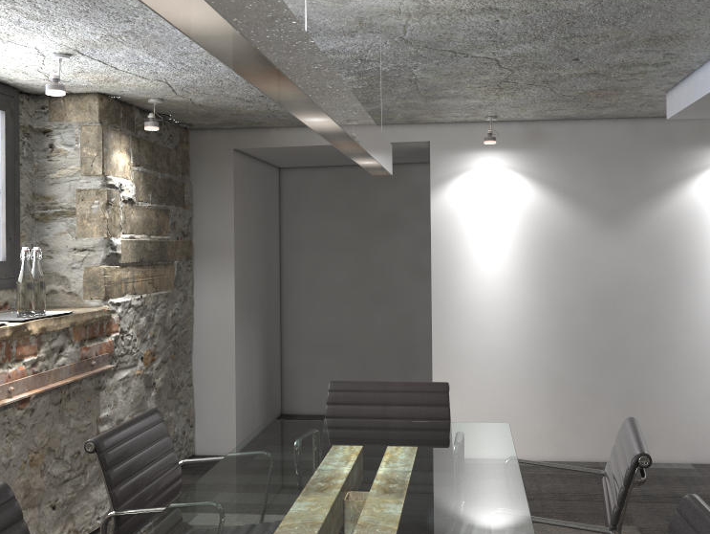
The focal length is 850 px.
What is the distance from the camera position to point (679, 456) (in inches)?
207

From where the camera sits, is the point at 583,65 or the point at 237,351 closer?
the point at 583,65

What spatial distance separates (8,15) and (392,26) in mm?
1312

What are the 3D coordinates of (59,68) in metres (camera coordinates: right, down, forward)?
(-1.19, -0.80, 3.43)

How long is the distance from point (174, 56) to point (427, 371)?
13.0 ft

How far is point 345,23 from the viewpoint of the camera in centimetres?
297

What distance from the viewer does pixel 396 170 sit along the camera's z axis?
6.80 meters

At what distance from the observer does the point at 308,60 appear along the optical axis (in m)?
1.49

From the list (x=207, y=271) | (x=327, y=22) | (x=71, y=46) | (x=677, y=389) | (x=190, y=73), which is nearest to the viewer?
(x=327, y=22)

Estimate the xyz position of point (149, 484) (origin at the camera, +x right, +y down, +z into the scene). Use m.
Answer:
(-0.62, 0.65, 2.58)

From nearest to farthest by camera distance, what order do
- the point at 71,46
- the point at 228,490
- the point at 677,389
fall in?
the point at 228,490 < the point at 71,46 < the point at 677,389

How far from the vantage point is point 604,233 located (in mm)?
5273

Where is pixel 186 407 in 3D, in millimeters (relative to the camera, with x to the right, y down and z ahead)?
(-1080, 898, 5504)

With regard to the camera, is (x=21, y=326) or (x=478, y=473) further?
(x=21, y=326)

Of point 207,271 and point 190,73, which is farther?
point 207,271

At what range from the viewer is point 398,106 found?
15.7 ft

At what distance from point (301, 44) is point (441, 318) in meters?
4.11

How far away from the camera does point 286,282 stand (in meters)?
6.94

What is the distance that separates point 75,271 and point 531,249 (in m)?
2.73

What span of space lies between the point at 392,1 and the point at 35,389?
214 cm

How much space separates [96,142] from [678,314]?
11.7 ft

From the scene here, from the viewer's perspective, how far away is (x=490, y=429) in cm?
302

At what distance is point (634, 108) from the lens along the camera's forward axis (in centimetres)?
488
